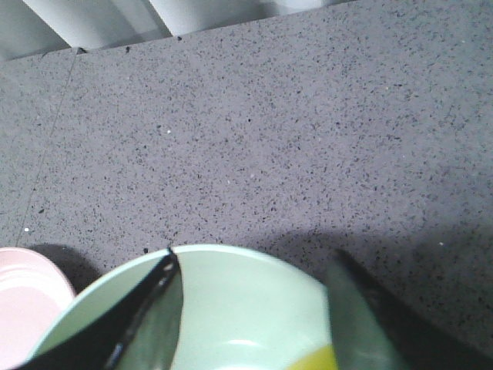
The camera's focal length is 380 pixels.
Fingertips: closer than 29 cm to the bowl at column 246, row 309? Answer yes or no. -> yes
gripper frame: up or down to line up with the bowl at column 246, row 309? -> down
